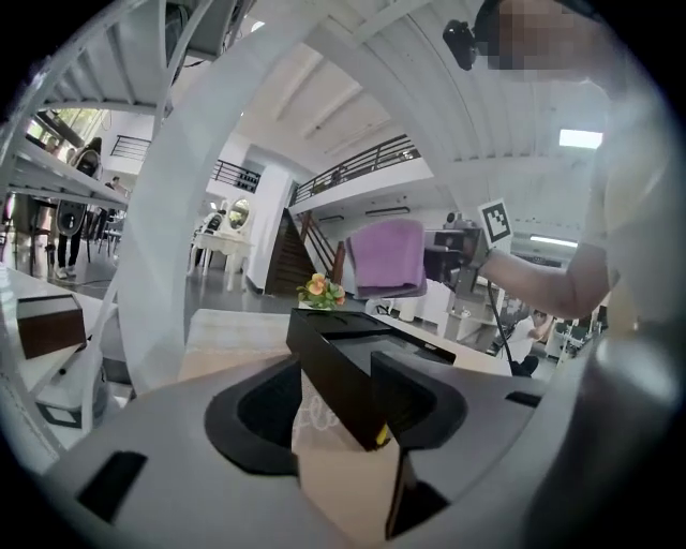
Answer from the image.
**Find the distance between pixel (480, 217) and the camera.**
The camera is 0.180 m from pixel (480, 217).

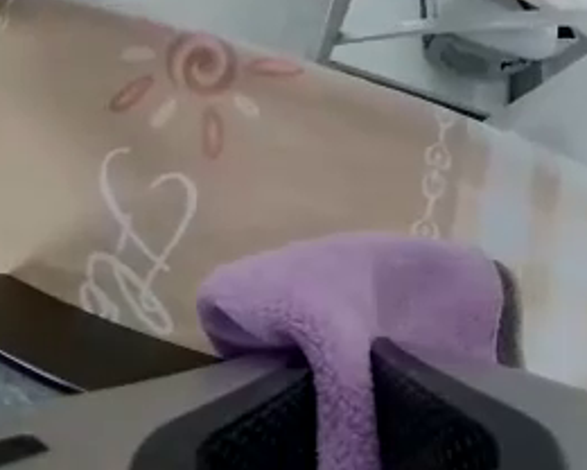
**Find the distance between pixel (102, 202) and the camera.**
The camera is 0.182 m from pixel (102, 202).

